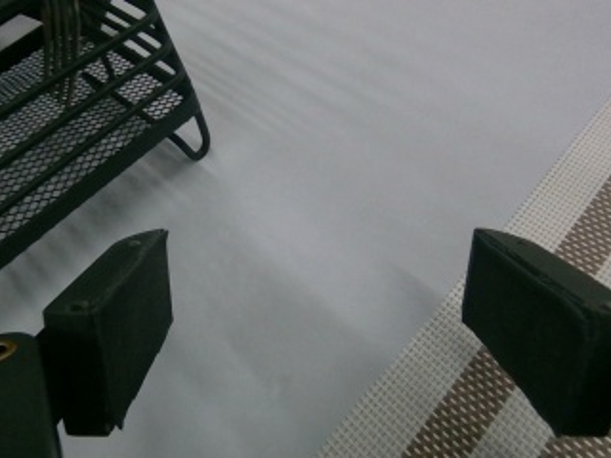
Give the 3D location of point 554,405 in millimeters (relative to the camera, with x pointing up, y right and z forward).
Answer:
(-30, 42, 71)

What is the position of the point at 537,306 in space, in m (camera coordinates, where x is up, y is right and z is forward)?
(-0.013, 0.040, 0.074)

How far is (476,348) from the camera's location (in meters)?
0.111

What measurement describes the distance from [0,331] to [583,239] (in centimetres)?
17.8

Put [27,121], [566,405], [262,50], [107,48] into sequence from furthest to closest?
[262,50]
[27,121]
[107,48]
[566,405]

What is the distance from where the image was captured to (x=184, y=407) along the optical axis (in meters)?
0.109

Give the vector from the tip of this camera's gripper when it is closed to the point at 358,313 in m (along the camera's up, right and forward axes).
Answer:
(-0.016, 0.012, 0.005)

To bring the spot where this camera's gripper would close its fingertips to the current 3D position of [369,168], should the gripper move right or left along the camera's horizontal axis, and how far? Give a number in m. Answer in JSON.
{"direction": "right", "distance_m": 0.019}

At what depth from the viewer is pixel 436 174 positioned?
14.0cm

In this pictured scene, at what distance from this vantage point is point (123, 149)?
0.114 meters

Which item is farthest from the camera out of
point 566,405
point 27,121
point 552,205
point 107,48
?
point 27,121

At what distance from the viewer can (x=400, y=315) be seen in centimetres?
11.7

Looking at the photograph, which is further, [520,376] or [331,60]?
[331,60]

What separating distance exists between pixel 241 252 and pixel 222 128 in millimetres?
55

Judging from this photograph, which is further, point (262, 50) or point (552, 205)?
point (262, 50)

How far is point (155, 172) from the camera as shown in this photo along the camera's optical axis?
5.88 inches

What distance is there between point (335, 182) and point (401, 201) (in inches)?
0.90

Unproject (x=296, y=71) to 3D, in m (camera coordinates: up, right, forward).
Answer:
(0.064, -0.004, 0.170)

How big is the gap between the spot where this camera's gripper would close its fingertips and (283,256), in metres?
0.019

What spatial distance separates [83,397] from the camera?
0.212ft

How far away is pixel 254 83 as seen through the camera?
169 mm

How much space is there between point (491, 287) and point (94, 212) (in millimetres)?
127

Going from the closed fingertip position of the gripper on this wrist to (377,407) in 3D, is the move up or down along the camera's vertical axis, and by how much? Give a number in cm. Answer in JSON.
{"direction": "down", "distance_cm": 3.7}

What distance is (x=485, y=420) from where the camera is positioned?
102 mm

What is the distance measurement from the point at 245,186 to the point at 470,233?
0.243 ft

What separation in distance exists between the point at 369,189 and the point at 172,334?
0.252 feet

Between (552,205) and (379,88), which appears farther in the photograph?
(379,88)
